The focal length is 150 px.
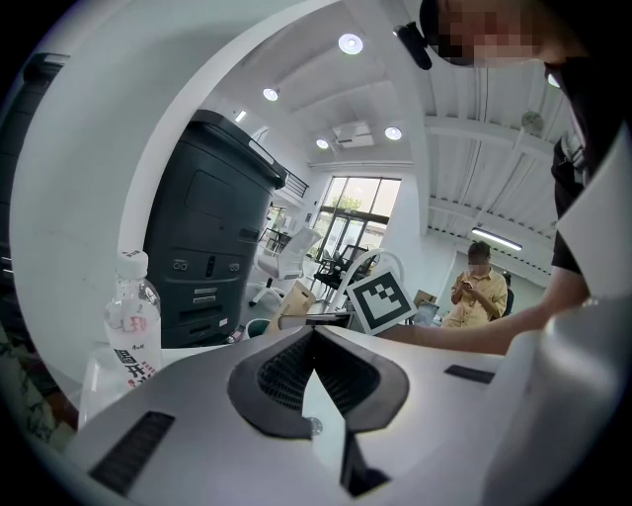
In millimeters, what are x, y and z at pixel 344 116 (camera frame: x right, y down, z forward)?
(967, -4434, 3760)

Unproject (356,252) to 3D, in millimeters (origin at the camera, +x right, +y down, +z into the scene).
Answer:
(596, -11, 2031)

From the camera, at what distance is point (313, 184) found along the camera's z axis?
6.42 m

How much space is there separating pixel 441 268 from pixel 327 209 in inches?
183.02

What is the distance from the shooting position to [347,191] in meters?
5.77

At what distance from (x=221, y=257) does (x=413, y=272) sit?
4.72m

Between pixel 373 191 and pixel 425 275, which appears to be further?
pixel 373 191

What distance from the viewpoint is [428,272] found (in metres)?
3.67

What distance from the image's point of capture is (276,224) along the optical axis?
6.11m

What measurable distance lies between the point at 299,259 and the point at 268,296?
55.5cm

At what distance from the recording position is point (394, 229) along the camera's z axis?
434.3cm

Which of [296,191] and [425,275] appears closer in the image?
[425,275]

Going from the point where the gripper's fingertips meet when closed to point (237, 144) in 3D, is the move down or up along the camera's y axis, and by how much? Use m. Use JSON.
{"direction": "up", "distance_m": 0.394}

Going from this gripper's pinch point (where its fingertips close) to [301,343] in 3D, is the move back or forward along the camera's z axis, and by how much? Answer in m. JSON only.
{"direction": "back", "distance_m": 0.021}

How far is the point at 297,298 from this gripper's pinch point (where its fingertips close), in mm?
148

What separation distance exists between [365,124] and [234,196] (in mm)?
5300

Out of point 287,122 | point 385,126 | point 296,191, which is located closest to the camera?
point 385,126

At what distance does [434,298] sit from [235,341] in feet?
14.78

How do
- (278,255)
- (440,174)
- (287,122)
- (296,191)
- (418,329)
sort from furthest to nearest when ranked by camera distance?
(296,191), (287,122), (440,174), (278,255), (418,329)

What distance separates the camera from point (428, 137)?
1.23 metres

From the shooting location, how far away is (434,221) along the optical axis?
10.837 feet

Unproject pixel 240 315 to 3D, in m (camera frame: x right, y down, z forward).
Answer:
(-0.427, 0.363, 0.777)

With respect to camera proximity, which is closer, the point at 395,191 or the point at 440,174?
the point at 440,174

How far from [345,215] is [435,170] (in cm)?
400.7

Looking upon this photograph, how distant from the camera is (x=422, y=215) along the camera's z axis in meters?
2.90

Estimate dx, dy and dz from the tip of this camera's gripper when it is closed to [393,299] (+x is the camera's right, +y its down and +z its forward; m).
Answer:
(0.080, -0.001, 0.040)

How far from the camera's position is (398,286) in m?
0.15
